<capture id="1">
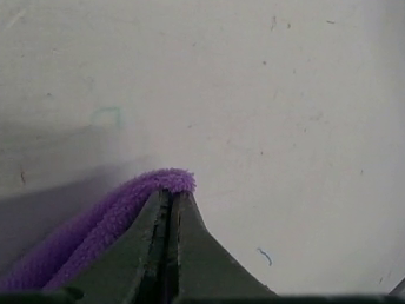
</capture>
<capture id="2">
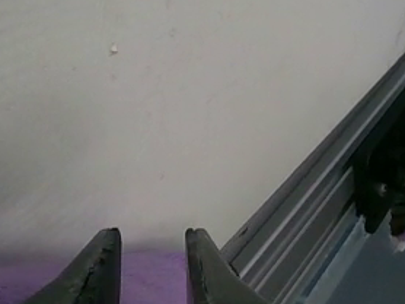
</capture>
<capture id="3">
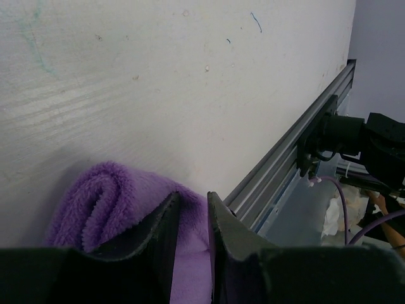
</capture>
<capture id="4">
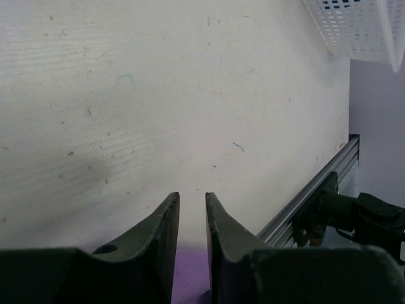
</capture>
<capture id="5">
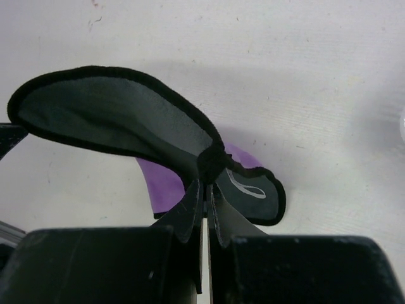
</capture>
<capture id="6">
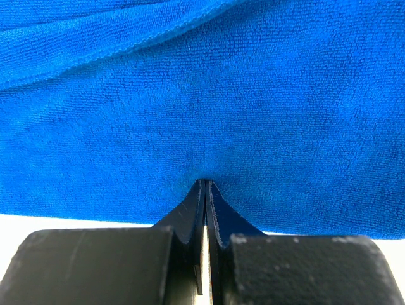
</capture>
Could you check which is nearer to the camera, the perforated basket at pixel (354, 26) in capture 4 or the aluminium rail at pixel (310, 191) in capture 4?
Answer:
The perforated basket
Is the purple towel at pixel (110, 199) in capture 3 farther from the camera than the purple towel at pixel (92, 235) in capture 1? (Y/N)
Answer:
N
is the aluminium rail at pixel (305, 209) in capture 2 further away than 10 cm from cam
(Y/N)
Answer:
Y
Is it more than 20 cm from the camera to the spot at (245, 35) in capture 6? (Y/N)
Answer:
N
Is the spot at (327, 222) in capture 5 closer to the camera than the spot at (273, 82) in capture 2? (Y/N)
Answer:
N
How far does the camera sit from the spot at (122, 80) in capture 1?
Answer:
~16.4 cm
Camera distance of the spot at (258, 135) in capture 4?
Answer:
~31.5 cm
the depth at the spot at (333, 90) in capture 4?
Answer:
~49.8 cm
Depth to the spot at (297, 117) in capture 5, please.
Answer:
~34.4 cm
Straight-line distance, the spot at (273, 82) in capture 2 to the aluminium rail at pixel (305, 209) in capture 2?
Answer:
~8.8 cm
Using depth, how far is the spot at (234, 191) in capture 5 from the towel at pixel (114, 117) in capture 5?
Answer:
~18.8 cm
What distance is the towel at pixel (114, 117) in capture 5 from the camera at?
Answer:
~26.6 cm
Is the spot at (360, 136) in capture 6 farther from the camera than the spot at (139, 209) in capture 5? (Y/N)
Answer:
N
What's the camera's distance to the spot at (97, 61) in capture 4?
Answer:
~16.4 cm
